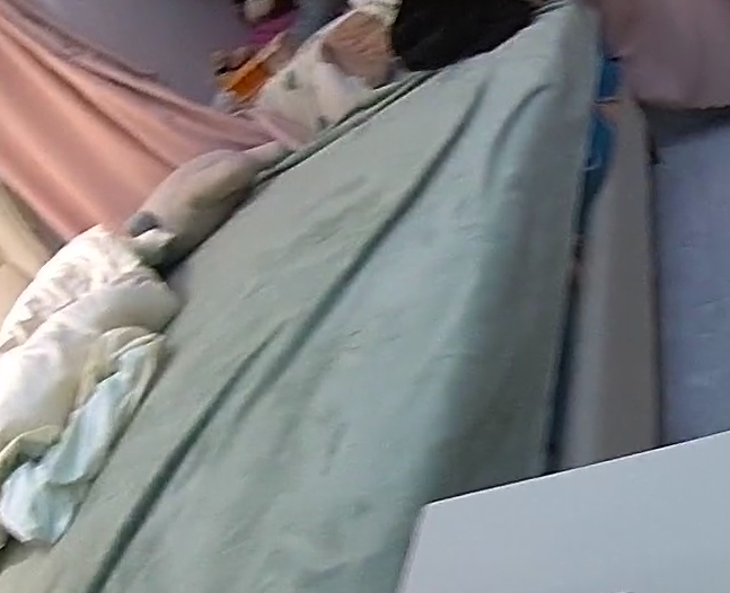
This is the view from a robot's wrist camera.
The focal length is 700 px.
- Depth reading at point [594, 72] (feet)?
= 4
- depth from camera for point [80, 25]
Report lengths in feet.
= 6
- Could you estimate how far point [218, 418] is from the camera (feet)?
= 2
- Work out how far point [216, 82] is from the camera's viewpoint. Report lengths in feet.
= 7
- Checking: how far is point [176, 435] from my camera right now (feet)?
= 2
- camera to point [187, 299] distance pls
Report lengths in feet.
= 4
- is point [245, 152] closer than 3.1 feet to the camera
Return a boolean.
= false
